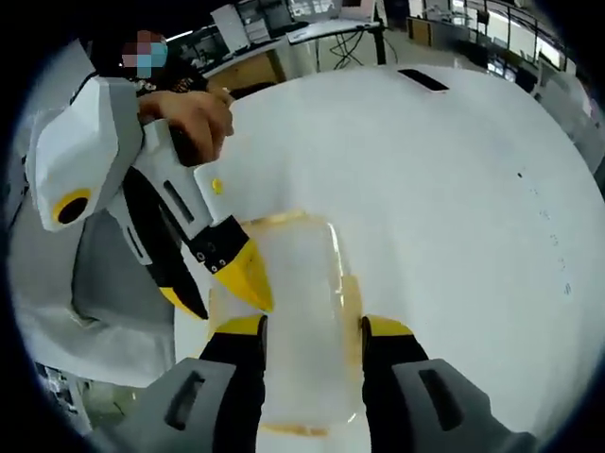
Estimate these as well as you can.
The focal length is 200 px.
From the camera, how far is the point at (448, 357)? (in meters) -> 0.134 m
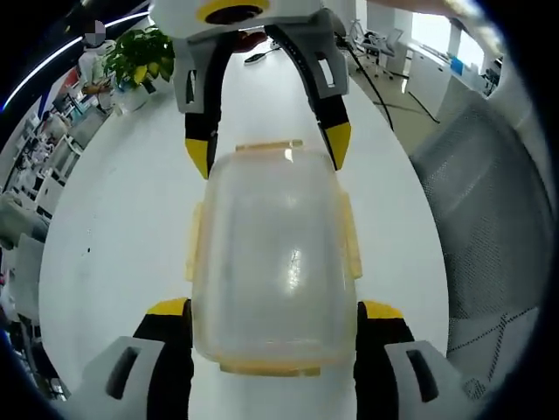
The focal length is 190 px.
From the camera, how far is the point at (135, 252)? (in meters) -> 0.207 m
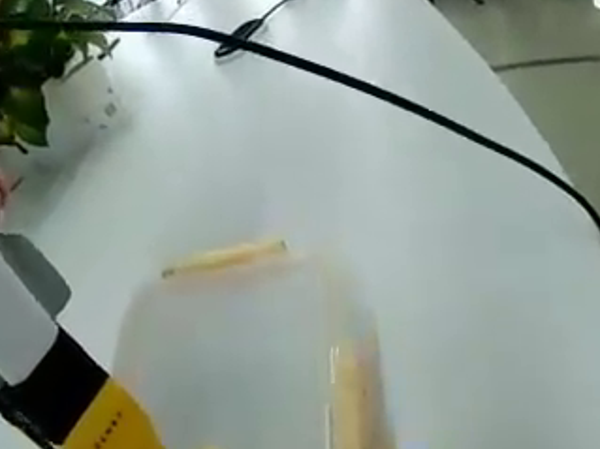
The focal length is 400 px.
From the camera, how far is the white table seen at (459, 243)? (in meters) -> 0.221 m
